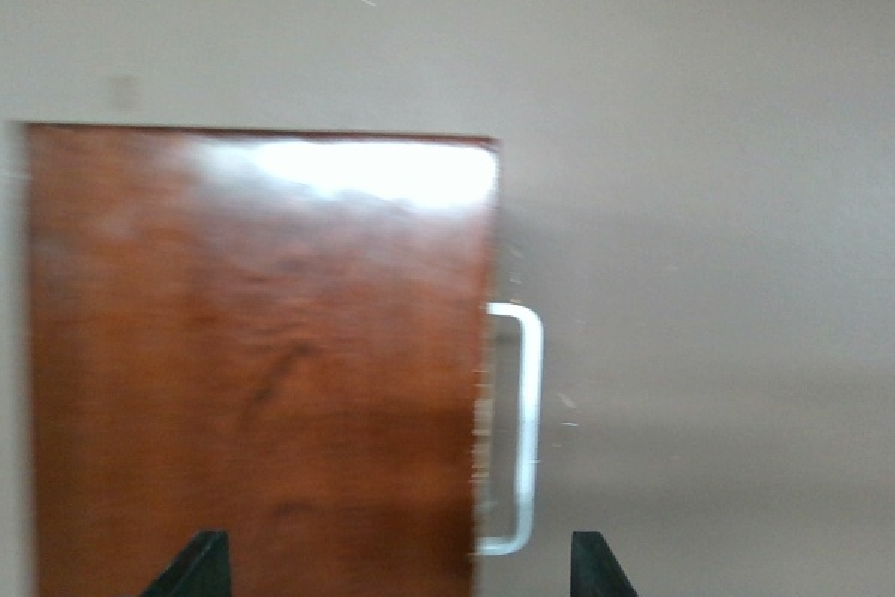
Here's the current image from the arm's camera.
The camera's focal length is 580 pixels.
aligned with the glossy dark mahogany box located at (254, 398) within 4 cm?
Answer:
nope
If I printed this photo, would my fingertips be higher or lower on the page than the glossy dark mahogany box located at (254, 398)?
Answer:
lower
